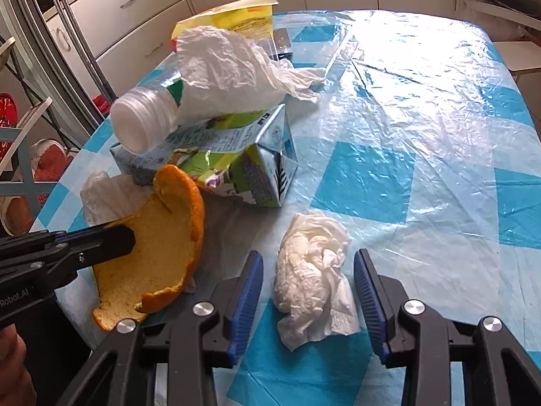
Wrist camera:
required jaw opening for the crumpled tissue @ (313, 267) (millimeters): 31
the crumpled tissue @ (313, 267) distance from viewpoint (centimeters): 11.3
